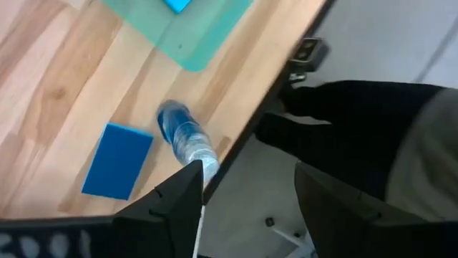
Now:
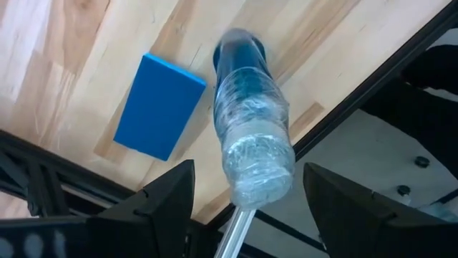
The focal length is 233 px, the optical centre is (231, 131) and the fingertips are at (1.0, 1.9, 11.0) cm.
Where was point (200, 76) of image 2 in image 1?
[148, 131]
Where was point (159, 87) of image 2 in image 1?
[119, 144]
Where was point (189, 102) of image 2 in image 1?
[142, 151]
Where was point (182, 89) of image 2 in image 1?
[136, 143]
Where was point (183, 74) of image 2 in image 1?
[136, 132]
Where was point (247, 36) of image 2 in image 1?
[180, 106]
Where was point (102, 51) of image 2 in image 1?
[71, 126]
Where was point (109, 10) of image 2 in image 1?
[78, 98]
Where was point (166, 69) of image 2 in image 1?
[123, 131]
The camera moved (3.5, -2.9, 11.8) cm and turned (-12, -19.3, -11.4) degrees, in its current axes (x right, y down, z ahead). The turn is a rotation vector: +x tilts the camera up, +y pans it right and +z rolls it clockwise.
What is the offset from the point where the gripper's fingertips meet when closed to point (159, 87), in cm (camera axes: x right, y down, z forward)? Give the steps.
In image 1: (119, 144)
Lens distortion: small
With the camera's turn undone = (119, 144) rotated by (12, 19.3, 11.4) degrees = (208, 82)
Disparity in x = 208 - 159 = 49 px
Pixels from centre = 208 - 231 = -23 px
Depth = (focal length × move right - pixels from centre × move ahead) / disparity = (233 × 3.5 - (-23) × 11.8) / 49 = (815.5 - (-271.4)) / 49 = 1086.9 / 49 = 22.2 cm
Right of the camera = (x - centre x) × depth / focal length = (159 - 231) × 22.2 / 233 = -6.9 cm
Down from the camera = (y - centre y) × depth / focal length = (87 - 131) × 22.2 / 233 = -4.2 cm
From the fingertips = (right, down, depth) - fingertips = (-6.9, -4.2, 22.2) - (1.0, 1.9, 11.0) = (-7.9, -6.1, 11.2) cm
If I closed now, would that point be between the fingertips? no
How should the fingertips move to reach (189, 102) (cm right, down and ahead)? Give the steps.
In image 1: (142, 151)
Lens distortion: small
With the camera's turn undone = (142, 151) rotated by (12, 19.3, 11.4) degrees = (227, 93)
Disparity in x = 227 - 189 = 38 px
Pixels from centre = 227 - 231 = -4 px
Depth = (focal length × move right - pixels from centre × move ahead) / disparity = (233 × 3.5 - (-4) × 11.8) / 38 = (815.5 - (-47.2)) / 38 = 862.7 / 38 = 22.7 cm
Right of the camera = (x - centre x) × depth / focal length = (189 - 231) × 22.7 / 233 = -4.1 cm
Down from the camera = (y - centre y) × depth / focal length = (102 - 131) × 22.7 / 233 = -2.8 cm
From the fingertips = (right, down, depth) - fingertips = (-4.1, -2.8, 22.7) - (1.0, 1.9, 11.0) = (-5.1, -4.7, 11.7) cm
If I closed now, would that point be between the fingertips? no
